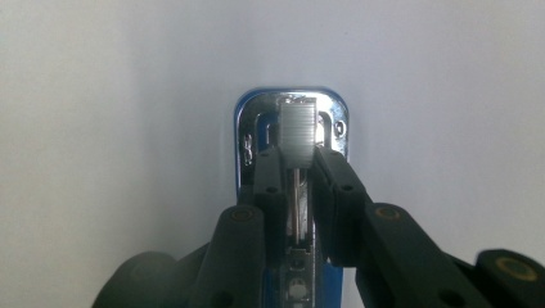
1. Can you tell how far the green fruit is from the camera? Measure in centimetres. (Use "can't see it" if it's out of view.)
can't see it
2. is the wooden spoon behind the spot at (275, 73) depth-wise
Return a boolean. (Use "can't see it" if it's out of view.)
can't see it
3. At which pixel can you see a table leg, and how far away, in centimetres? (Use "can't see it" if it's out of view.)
can't see it
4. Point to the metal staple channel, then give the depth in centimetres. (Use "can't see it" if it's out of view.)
(298, 221), 9.9 centimeters
